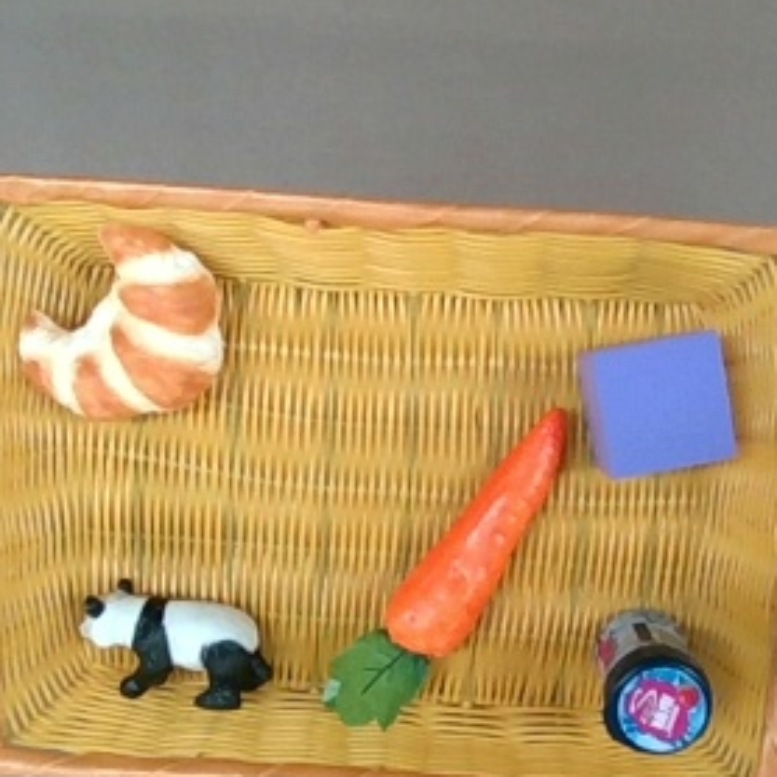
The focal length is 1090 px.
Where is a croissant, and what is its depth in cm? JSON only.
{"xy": [143, 356], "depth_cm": 51.2}
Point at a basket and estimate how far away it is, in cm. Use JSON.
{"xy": [406, 336], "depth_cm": 56.1}
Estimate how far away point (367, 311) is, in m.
0.560
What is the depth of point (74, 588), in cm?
56.4
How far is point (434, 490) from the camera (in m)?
0.568
